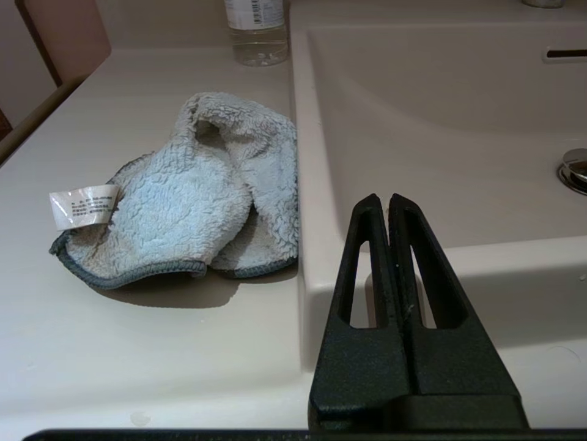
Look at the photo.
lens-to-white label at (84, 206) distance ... 20.1 cm.
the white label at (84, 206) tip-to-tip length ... 3.1 cm.
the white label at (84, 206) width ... 2.0 cm.
